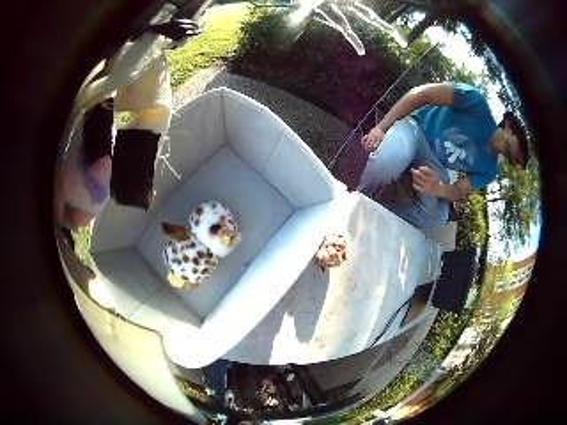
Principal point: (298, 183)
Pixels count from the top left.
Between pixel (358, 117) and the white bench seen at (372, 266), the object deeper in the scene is pixel (358, 117).
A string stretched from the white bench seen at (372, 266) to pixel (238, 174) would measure four hundred sixty-three millimetres.
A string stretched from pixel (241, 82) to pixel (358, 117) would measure one thousand one hundred forty-nine millimetres.
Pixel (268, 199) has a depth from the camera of two hundred seventy-nine millimetres.
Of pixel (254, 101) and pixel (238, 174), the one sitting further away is pixel (238, 174).
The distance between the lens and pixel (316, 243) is one hundred thirty-nine millimetres.
